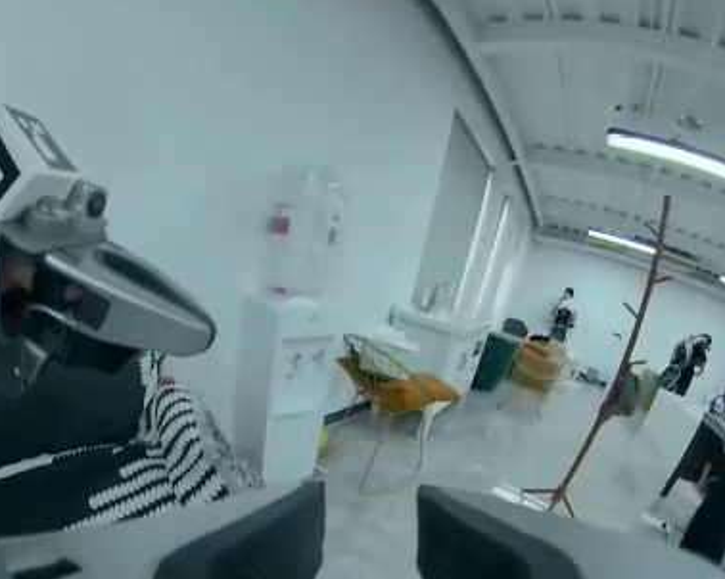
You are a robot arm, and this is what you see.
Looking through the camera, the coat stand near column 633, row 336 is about 0.97 m away.
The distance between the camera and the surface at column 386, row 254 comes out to 1.74 m.
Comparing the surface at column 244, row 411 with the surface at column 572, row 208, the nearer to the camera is the surface at column 244, row 411.
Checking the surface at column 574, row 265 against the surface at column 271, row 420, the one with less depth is the surface at column 271, row 420.
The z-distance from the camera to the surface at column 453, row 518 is 0.06 m.
